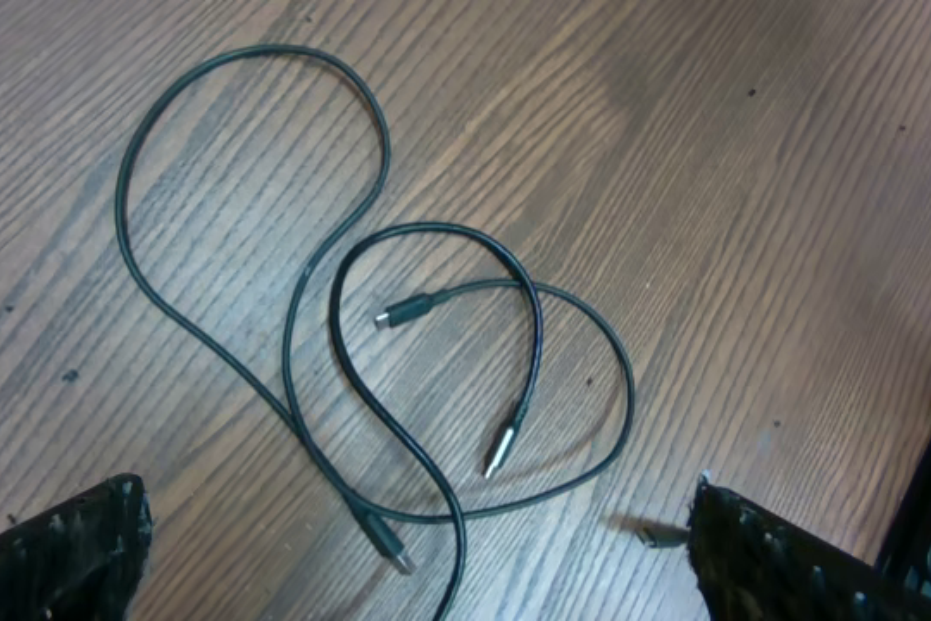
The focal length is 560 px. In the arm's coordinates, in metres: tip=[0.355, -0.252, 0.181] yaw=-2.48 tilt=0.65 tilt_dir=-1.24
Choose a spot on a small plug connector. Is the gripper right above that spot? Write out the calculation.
Small plug connector: pixel (404, 311)
Spot straight below the gripper: (333, 435)
Gap right in the picture ~ 0.034 m
Gap up in the picture ~ 0.063 m
Picture right, in the arm's axes = (cos(yaw), sin(yaw)) = (cos(-2.48), sin(-2.48)) = (-0.789, -0.614)
Picture up, in the arm's axes = (-sin(yaw), cos(yaw)) = (0.614, -0.789)
Move = gap right * picture right + gap up * picture up = 0.034 * (-0.789, -0.614) + 0.063 * (0.614, -0.789) = (0.012, -0.071) m
Target = tip + move = (0.355, -0.252) + (0.012, -0.071) = (0.367, -0.323) m
Distance to move = sqrt(0.012**2 + (-0.071)**2) = 0.072 m
Lined up (within 0.02 m)? 0.072 >= 0.02, so no
